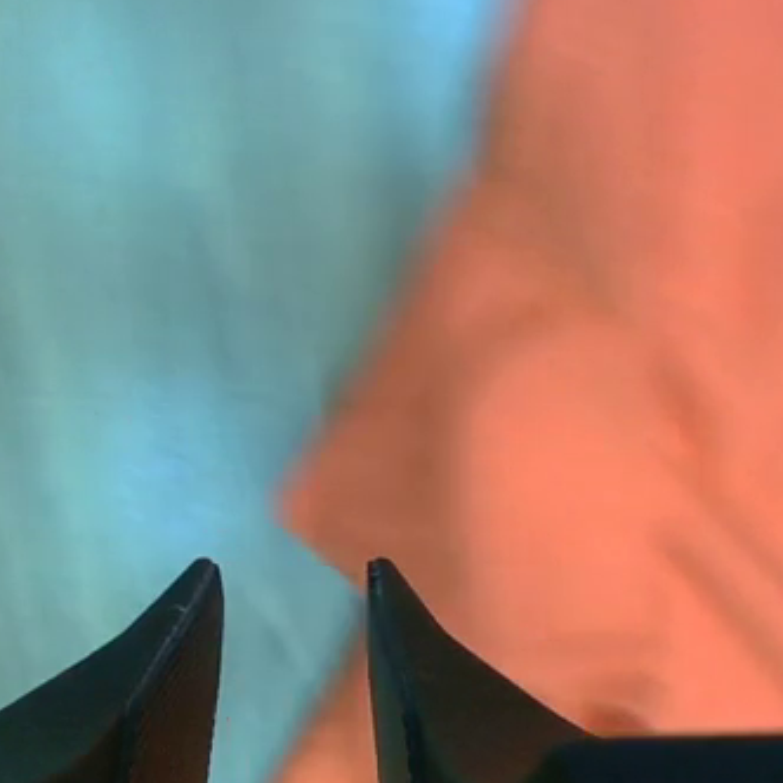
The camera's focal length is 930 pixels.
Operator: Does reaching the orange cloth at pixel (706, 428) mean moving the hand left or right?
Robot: right
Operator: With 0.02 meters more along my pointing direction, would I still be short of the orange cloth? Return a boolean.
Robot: true
